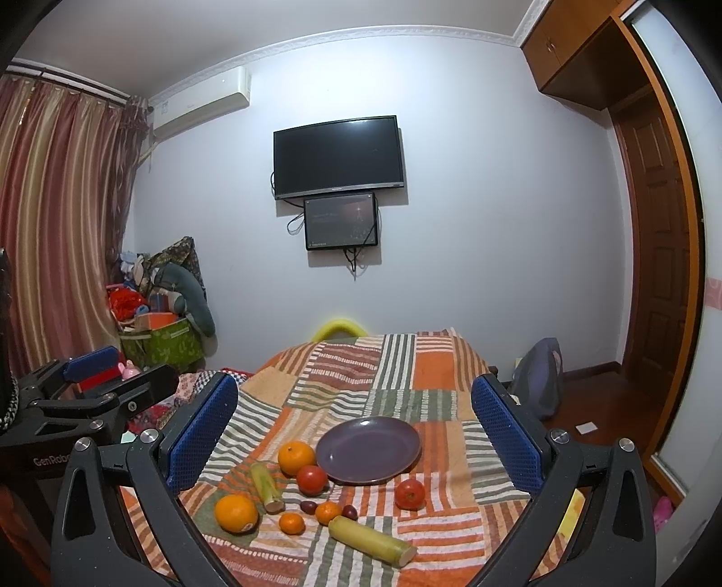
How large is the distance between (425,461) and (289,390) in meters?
0.397

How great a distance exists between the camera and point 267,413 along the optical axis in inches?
23.44

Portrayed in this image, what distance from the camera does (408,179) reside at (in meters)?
1.427

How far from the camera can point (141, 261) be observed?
4.947 feet

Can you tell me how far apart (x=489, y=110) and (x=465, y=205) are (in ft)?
2.244

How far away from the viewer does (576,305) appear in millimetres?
1402

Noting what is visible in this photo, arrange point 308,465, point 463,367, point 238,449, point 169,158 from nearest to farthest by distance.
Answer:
point 308,465, point 238,449, point 463,367, point 169,158

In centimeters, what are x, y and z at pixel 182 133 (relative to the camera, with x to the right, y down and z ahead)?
(-128.8, -124.8, 153.4)

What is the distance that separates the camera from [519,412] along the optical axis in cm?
8.4

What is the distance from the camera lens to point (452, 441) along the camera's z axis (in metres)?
0.450

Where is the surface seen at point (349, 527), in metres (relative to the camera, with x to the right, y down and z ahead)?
(-0.004, 0.279, 0.259)

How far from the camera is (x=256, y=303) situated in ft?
5.433

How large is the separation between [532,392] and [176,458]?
1632mm

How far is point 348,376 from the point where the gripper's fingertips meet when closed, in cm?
63.7

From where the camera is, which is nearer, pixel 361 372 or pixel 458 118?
pixel 361 372

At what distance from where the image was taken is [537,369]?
1.265 meters

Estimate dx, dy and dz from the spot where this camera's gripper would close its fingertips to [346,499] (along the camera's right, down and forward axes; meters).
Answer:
(-0.011, 0.261, 0.209)

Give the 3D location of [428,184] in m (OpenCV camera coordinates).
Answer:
(0.420, -0.640, 1.416)

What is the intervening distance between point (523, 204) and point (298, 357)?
4.870 feet

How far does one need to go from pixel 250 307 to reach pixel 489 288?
1441 millimetres

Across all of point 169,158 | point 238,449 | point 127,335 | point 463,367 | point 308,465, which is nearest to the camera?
point 308,465

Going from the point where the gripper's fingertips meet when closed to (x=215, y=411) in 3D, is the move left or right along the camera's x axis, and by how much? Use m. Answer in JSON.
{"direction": "left", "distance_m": 0.055}

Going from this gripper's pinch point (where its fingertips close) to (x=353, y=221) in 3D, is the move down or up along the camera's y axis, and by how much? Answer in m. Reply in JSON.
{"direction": "up", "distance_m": 0.443}

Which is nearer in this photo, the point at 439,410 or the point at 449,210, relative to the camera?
the point at 439,410

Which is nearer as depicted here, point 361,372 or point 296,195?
point 361,372

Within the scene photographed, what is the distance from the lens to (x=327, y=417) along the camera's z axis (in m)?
0.585

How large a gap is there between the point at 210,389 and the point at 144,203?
93.32 inches
